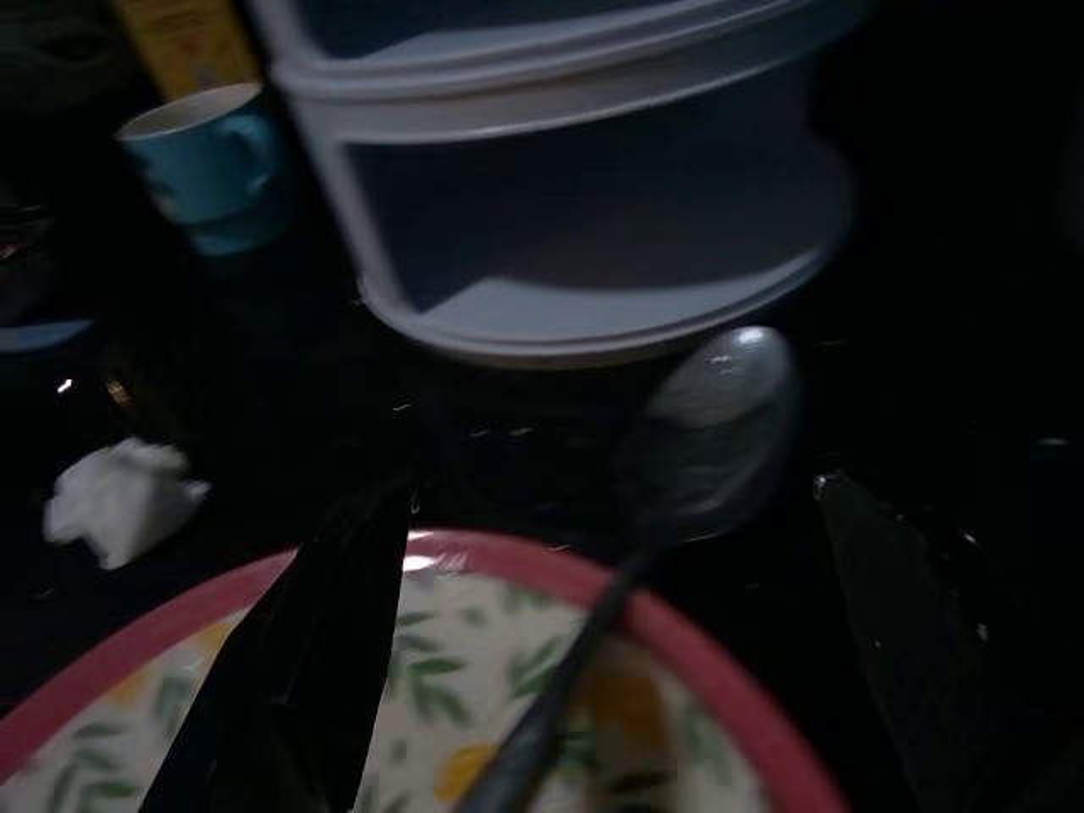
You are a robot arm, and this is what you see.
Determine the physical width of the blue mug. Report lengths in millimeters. 80 mm.
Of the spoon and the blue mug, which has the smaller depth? The spoon.
